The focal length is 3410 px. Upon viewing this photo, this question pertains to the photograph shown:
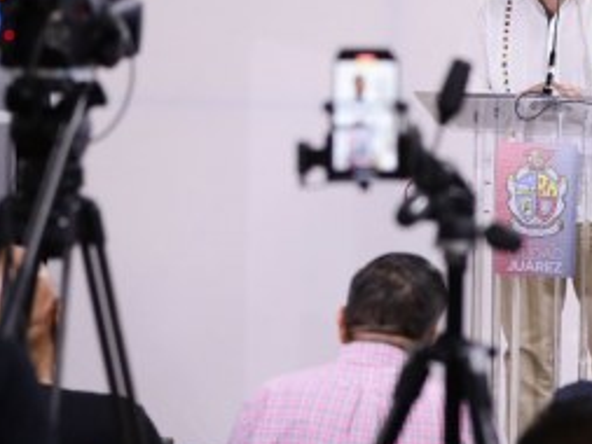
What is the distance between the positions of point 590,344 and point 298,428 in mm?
3960

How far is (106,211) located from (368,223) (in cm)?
89

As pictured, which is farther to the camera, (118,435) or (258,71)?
(258,71)

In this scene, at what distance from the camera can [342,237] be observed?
11285mm

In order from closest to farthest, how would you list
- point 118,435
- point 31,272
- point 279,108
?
point 31,272 → point 118,435 → point 279,108

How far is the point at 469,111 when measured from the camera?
928 centimetres

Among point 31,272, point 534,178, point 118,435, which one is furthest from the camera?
point 534,178

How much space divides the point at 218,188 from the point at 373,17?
771 mm

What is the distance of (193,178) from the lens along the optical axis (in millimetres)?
11347

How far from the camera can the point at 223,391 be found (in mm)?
11382

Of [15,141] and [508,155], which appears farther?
[508,155]

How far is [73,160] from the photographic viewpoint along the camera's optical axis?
4.98m

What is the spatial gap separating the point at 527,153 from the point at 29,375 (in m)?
5.80

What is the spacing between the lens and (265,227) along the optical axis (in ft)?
37.2

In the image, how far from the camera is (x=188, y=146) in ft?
37.1

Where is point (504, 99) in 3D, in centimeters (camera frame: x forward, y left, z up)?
(914, -56, 33)

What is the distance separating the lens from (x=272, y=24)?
11264 mm

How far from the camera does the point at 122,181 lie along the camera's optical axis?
37.4 ft

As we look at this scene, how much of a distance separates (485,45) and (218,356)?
70.6 inches

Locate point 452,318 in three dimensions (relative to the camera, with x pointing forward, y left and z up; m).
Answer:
(4.62, -0.21, -0.13)

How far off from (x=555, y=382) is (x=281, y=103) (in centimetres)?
191

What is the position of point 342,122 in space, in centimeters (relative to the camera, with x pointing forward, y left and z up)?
(490, -7, 14)

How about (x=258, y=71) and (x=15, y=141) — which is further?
(x=258, y=71)
